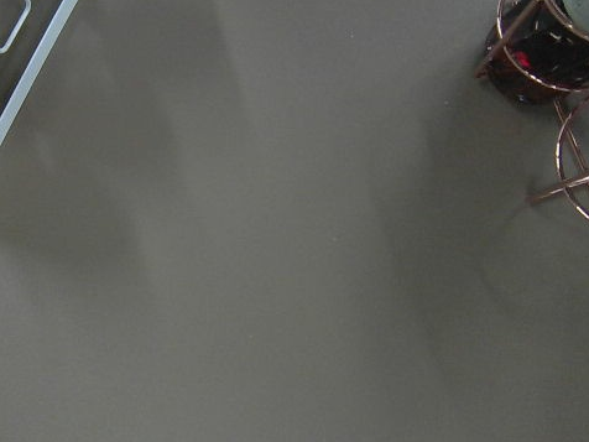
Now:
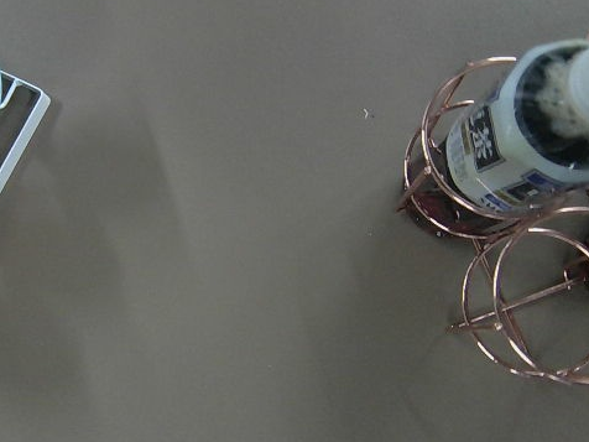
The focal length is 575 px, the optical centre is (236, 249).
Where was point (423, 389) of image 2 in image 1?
[498, 264]
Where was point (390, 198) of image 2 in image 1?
[468, 65]
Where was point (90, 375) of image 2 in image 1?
[145, 249]
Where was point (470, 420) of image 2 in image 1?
[546, 296]
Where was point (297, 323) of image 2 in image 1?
[365, 196]
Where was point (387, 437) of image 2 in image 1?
[458, 313]
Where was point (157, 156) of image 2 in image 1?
[216, 19]
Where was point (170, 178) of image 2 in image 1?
[229, 43]
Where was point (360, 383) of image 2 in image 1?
[431, 258]
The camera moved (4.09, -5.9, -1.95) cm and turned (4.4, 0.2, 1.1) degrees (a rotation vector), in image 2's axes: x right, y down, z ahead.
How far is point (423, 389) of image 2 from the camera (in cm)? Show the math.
Match in image 1: (498, 264)
Lens distortion: small
With the camera's turn undone = (498, 264) rotated by (-4.4, -0.2, -1.1) degrees = (497, 303)
Disparity in y = 303 - 389 = -86 px
Pixels from centre = 303 - 249 = 54 px
Depth = (focal length × move down - pixels from centre × move ahead) / disparity = (575 × (-5.9) - 54 × (-1.95)) / (-86) = (-3392.5 - (-105.3)) / (-86) = -3287.2 / (-86) = 38.2 cm
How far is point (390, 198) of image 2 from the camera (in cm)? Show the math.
Match in image 1: (468, 65)
Lens distortion: small
With the camera's turn undone = (468, 65) rotated by (-4.4, -0.2, -1.1) degrees = (458, 109)
Disparity in y = 109 - 198 = -89 px
Pixels from centre = 109 - 249 = -140 px
Depth = (focal length × move down - pixels from centre × move ahead) / disparity = (575 × (-5.9) - (-140) × (-1.95)) / (-89) = (-3392.5 - 273) / (-89) = -3665.5 / (-89) = 41.2 cm
